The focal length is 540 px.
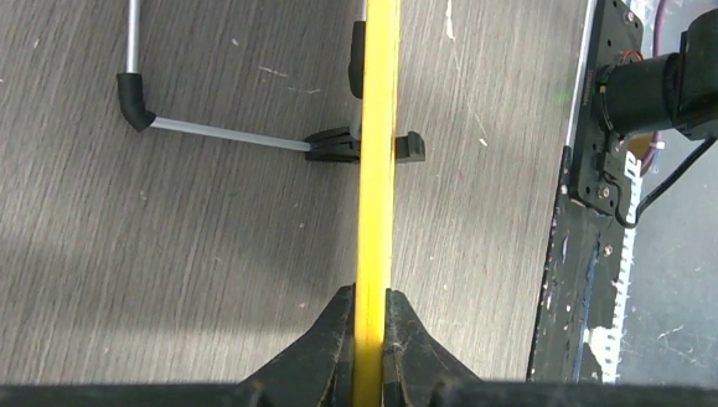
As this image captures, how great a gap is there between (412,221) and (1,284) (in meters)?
0.224

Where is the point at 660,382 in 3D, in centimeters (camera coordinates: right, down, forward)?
(31.7, 18.8, 53.9)

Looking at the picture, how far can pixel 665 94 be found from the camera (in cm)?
42.4

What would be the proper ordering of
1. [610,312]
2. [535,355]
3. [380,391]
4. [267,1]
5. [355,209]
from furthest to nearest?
[610,312] > [535,355] > [355,209] > [267,1] > [380,391]

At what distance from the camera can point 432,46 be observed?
0.369 m

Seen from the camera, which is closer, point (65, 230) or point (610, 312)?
point (65, 230)

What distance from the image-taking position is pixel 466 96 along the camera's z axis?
1.270 feet

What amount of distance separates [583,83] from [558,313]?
20.5 centimetres

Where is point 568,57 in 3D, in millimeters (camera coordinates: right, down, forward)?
(182, -126, 466)

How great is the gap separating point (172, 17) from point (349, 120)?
110mm

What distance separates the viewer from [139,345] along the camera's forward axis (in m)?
0.249

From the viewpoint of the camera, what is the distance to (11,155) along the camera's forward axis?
225 mm

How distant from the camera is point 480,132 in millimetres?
394

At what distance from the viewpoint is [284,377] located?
0.270 feet

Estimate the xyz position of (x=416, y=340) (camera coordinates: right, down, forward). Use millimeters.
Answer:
(11, 26, 101)

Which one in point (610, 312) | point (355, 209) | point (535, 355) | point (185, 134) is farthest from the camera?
point (610, 312)

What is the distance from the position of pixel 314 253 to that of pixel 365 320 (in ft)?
0.670

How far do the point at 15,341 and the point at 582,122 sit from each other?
43.7 centimetres

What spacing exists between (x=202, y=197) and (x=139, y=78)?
0.062 m

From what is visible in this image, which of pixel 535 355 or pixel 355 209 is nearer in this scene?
pixel 355 209

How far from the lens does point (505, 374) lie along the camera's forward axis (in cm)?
39.9

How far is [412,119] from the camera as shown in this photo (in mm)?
355

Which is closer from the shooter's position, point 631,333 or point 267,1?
point 267,1
